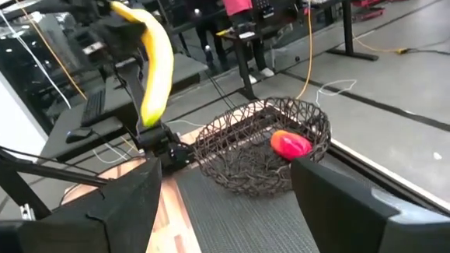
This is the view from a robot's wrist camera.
which way to nudge the arm for the banana @ [155, 39], left or right
Options: left | right
left
In the image seen by the wrist camera, must the arm shift upward or downward to aim at the banana @ [155, 39]?
Options: up | down
up
Advance the TCP 20 centimetres along its approach direction: would it remain short of the banana @ [155, 39]?
Options: No | Yes
Yes
